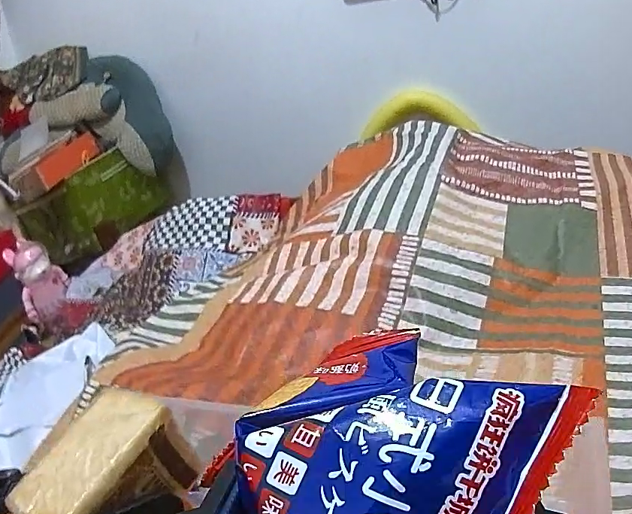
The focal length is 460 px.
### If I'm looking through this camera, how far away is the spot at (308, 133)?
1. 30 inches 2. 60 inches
2

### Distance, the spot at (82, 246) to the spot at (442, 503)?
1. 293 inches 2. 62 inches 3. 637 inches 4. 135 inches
2

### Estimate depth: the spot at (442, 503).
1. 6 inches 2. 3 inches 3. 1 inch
2

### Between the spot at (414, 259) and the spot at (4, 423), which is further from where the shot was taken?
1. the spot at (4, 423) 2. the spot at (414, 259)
1

